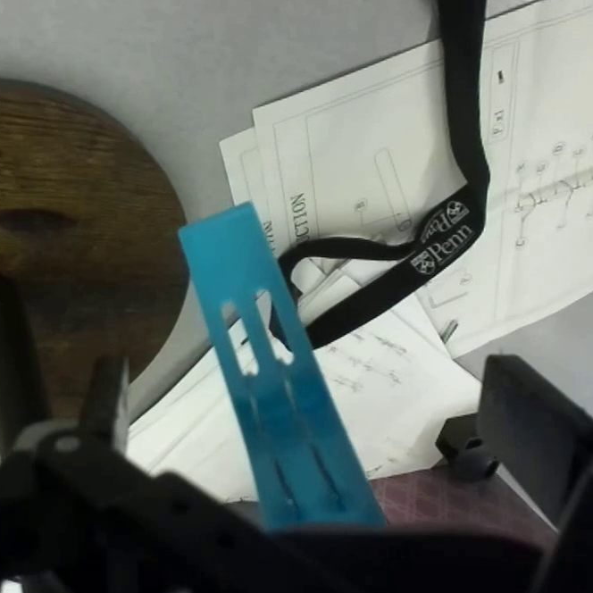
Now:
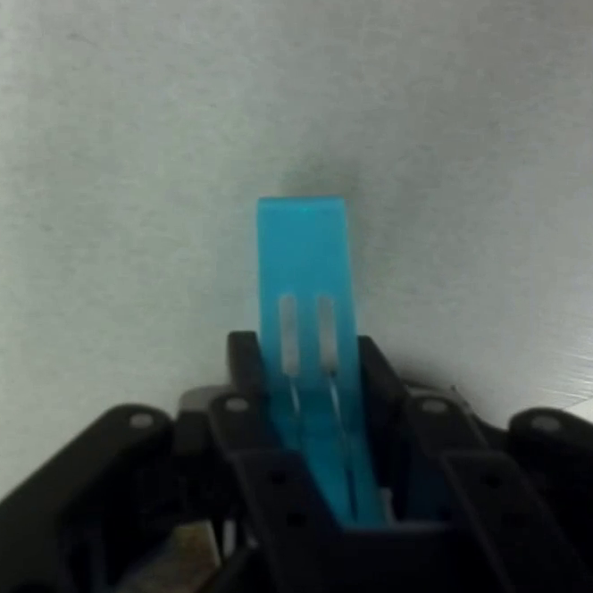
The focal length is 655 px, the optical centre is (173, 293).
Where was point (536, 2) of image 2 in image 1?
out of view
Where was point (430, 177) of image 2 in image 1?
out of view
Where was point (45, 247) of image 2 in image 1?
out of view
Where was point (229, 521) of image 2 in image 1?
on the gripper
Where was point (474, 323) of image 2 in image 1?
[134, 23]
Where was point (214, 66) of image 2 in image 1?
out of view
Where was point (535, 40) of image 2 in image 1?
out of view
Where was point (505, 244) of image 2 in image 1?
out of view
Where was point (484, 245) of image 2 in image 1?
out of view
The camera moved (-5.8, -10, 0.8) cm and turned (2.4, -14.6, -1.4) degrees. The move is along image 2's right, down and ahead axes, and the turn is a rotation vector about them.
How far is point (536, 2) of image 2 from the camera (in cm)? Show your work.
Same point in image 1: out of view, so can't triangulate
Depth ≈ 18.1 cm
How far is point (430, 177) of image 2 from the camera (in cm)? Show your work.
Same point in image 1: out of view, so can't triangulate
Depth ≈ 20.5 cm
